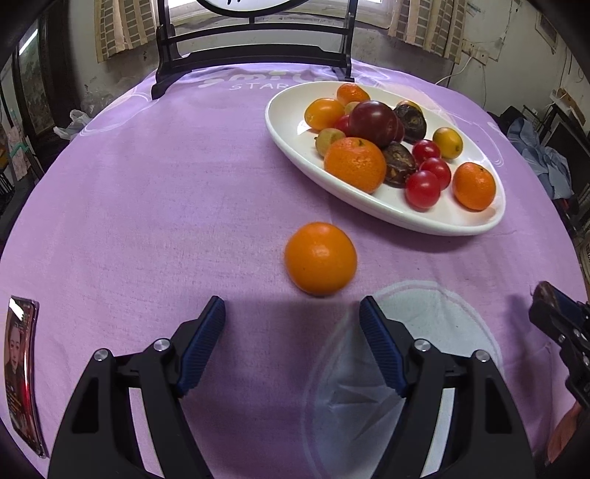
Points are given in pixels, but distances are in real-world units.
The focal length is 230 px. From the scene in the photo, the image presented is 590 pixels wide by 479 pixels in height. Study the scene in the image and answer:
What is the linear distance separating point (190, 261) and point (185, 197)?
5.7 cm

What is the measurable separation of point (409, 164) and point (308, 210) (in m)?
0.09

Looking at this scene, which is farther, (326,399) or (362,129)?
(362,129)

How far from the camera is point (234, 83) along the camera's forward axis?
279 mm

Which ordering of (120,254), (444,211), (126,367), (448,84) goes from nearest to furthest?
(126,367) → (120,254) → (444,211) → (448,84)

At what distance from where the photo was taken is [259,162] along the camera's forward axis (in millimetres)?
184

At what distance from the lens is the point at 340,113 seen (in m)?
0.19

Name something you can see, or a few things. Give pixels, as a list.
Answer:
- phone (20,371)

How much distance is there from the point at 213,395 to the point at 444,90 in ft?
2.23

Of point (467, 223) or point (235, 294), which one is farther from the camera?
point (467, 223)

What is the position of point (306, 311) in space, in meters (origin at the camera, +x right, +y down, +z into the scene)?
(0.008, 0.038, 0.121)

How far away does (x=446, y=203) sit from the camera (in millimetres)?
164

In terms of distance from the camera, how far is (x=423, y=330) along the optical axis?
0.12 meters

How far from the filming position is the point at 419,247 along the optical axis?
0.479ft

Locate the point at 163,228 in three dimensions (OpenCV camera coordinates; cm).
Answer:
(-9.1, -1.0, 14.3)

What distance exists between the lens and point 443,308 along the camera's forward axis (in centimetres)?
12.2

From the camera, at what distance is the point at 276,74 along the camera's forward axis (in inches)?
12.30

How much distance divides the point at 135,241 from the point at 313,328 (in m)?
0.14
